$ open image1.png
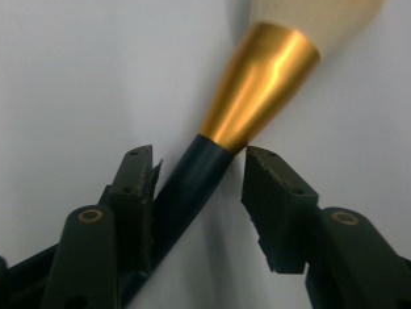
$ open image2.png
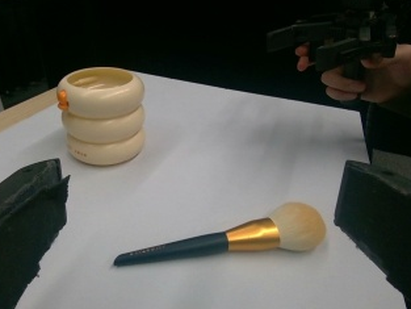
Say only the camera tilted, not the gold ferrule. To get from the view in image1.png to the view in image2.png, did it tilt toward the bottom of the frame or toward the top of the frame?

toward the top of the frame

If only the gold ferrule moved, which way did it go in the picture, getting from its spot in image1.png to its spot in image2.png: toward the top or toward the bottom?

toward the bottom

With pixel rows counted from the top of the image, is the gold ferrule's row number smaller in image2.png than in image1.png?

no

